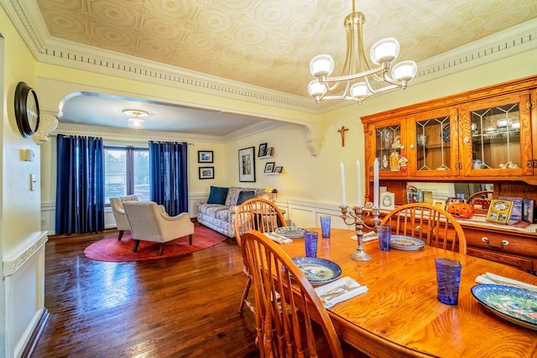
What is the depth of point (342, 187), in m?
1.248
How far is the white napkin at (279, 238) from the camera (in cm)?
164.2
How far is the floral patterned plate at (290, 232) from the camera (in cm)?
178.6
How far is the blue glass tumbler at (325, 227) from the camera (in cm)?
169.3
